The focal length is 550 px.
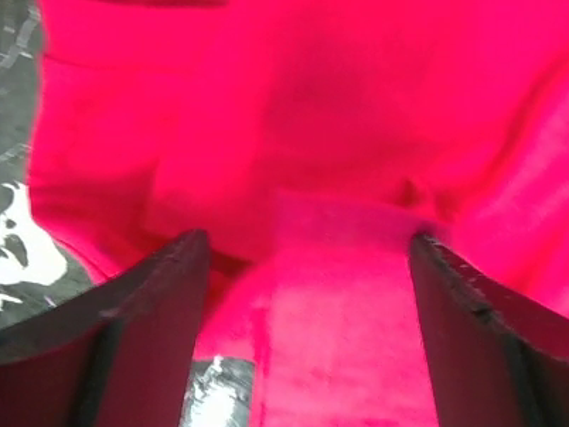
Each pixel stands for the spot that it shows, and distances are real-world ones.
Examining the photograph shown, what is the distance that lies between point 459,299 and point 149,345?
6.0 cm

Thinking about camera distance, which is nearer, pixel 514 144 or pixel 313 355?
pixel 514 144

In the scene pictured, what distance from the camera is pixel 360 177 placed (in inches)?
6.91

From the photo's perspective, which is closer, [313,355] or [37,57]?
[37,57]

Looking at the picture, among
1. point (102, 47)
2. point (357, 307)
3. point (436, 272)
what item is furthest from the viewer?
point (357, 307)

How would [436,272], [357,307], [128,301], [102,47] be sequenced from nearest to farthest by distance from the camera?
[128,301] < [436,272] < [102,47] < [357,307]

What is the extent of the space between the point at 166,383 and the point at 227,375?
112 mm

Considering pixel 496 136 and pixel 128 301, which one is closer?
pixel 128 301

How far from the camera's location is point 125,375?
92 mm

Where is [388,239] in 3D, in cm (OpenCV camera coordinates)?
(3.2, 0.8, 17.1)

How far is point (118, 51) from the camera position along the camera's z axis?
16.3 centimetres

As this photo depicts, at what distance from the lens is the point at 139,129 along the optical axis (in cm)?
17.6

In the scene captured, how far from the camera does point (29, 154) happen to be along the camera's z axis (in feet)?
0.617

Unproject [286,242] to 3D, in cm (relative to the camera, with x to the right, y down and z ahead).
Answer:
(0.1, 0.9, 17.4)

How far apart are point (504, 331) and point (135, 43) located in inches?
5.11

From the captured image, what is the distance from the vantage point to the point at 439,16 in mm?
160

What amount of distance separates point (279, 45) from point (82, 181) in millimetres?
78

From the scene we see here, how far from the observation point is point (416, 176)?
0.566 ft

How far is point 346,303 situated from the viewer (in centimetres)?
18.4

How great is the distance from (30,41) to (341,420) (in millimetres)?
175

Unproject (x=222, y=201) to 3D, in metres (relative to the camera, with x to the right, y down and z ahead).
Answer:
(-0.019, -0.004, 0.178)

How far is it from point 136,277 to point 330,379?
0.380 ft

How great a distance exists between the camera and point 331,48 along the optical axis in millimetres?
162
